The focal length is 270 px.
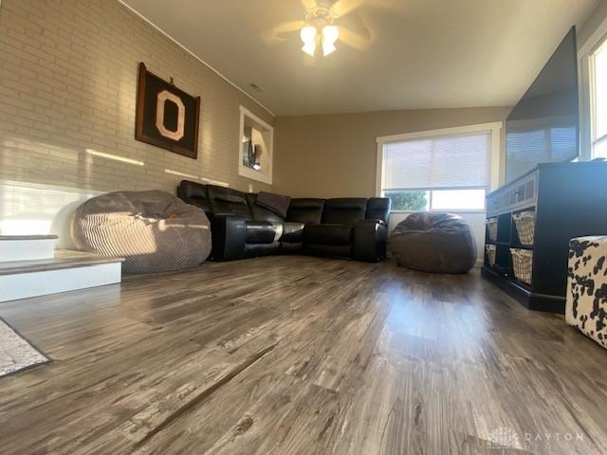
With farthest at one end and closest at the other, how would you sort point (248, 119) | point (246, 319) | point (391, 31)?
point (248, 119) → point (391, 31) → point (246, 319)

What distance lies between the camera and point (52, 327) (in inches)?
40.1

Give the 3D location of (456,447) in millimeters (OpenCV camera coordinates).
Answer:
(297, 428, 517)

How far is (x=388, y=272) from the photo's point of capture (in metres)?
2.71

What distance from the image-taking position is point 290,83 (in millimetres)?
3746

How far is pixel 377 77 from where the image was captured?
3.34 metres

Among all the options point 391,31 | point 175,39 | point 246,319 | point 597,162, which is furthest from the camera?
point 175,39

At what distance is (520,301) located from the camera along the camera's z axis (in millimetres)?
1674

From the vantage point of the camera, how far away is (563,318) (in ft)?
4.57

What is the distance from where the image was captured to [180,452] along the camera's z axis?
0.48m

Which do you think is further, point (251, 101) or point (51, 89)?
point (251, 101)

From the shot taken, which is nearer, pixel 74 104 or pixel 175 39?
pixel 74 104

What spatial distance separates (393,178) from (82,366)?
14.1ft

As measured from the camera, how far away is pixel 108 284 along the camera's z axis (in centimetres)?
171

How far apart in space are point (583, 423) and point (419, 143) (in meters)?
4.10

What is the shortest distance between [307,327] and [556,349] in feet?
3.10

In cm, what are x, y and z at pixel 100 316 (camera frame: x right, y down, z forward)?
(-89, 39, 116)

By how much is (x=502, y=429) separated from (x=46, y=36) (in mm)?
3444

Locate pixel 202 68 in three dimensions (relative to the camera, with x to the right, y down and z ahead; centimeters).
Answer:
(-130, -205, 344)

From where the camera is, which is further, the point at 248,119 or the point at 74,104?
the point at 248,119

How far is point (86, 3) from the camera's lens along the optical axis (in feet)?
7.53

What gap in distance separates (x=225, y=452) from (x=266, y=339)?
0.50 meters

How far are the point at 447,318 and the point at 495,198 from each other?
6.04 feet
